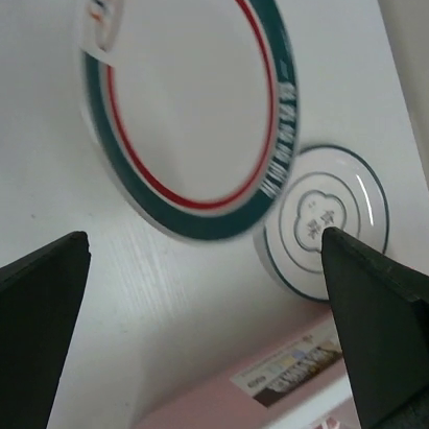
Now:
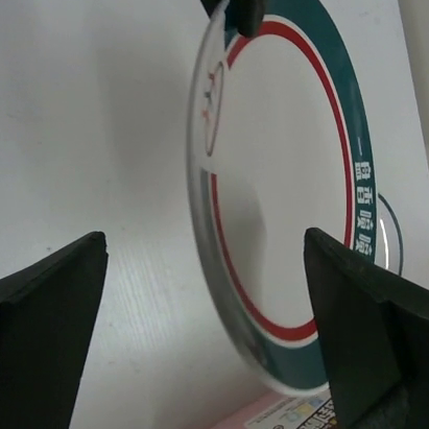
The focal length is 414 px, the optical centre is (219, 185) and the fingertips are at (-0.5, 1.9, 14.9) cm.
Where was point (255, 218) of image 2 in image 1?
[163, 135]
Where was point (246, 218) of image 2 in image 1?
[155, 133]
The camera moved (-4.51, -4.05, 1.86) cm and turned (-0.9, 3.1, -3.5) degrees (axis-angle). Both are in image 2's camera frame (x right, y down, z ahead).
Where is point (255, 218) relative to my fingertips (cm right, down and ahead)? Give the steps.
Same point in image 1: (163, 135)
Lens distortion: small
With the camera's turn undone = (163, 135) rotated by (0.9, -3.1, 3.5) degrees = (143, 124)
Parallax in x = 143 - 255 = -112 px
Pixels from centre = 143 - 219 = -76 px
Depth = (focal length × move right - pixels from centre × move ahead) / parallax = (414 × (-4.51) - (-76) × 1.86) / (-112) = (-1867.14 - (-141.36)) / (-112) = -1725.78 / (-112) = 15.4 cm
Right of the camera = (x - centre x) × depth / focal length = (255 - 219) × 15.4 / 414 = 1.3 cm
Down from the camera = (y - centre y) × depth / focal length = (218 - 185) × 15.4 / 414 = 1.2 cm
From the fingertips = (right, down, depth) - fingertips = (1.3, 1.2, 15.4) - (-0.5, 1.9, 14.9) = (1.8, -0.7, 0.5) cm
Between the fingers? maybe
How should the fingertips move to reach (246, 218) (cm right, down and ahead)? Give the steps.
Same point in image 1: (155, 133)
Lens distortion: small
With the camera's turn undone = (155, 133) rotated by (0.9, -3.1, 3.5) degrees = (135, 121)
Parallax in x = 135 - 246 = -111 px
Pixels from centre = 135 - 219 = -84 px
Depth = (focal length × move right - pixels from centre × move ahead) / parallax = (414 × (-4.51) - (-84) × 1.86) / (-111) = (-1867.14 - (-156.24)) / (-111) = -1710.9 / (-111) = 15.4 cm
Right of the camera = (x - centre x) × depth / focal length = (246 - 219) × 15.4 / 414 = 1.0 cm
Down from the camera = (y - centre y) × depth / focal length = (218 - 185) × 15.4 / 414 = 1.2 cm
From the fingertips = (right, down, depth) - fingertips = (1.0, 1.2, 15.4) - (-0.5, 1.9, 14.9) = (1.5, -0.7, 0.5) cm
Between the fingers? maybe
